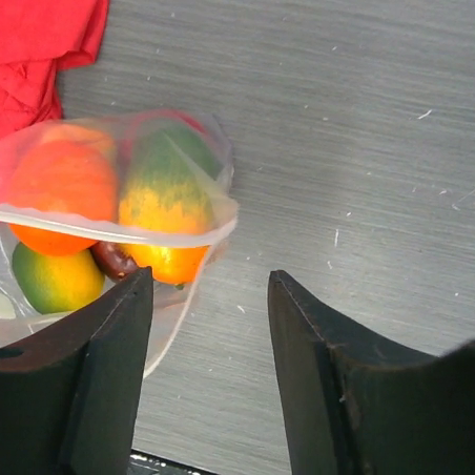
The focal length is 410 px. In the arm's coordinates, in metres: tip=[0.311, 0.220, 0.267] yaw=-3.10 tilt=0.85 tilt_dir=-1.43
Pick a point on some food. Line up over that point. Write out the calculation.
Food: pixel (56, 283)
Spot straight below the gripper: (242, 238)
Gap right in the image ≈ -0.129 m
Gap up in the image ≈ -0.026 m
Image right, in the arm's axes = (cos(yaw), sin(yaw)) = (cos(-3.10), sin(-3.10)) = (-0.999, -0.042)
Image up, in the arm's axes = (-sin(yaw), cos(yaw)) = (0.042, -0.999)
Move = gap right × image right + gap up × image up = -0.129 × (-0.999, -0.042) + (-0.026) × (0.042, -0.999) = (0.128, 0.031) m
Goal = tip + move = (0.311, 0.220) + (0.128, 0.031) = (0.439, 0.251) m
Length of the move = √(0.128² + 0.031²) = 0.132 m
Lined up to begin with (within 0.02 m)? 0.132 ≥ 0.02, so no
